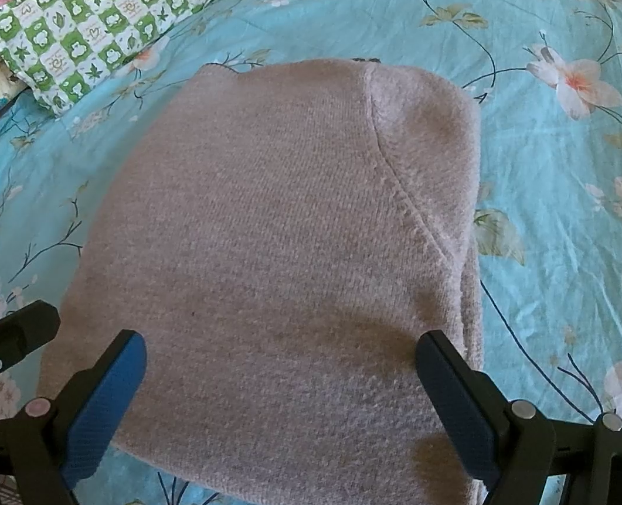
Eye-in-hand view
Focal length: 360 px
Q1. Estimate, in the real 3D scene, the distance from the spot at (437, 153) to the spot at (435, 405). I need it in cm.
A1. 12 cm

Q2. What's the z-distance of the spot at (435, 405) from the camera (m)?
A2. 0.10 m

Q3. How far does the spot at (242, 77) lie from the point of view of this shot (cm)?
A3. 28 cm

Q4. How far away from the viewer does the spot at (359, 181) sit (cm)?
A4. 16 cm

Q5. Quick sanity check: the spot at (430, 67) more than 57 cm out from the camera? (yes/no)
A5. no

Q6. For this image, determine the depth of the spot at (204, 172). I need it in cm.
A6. 18 cm

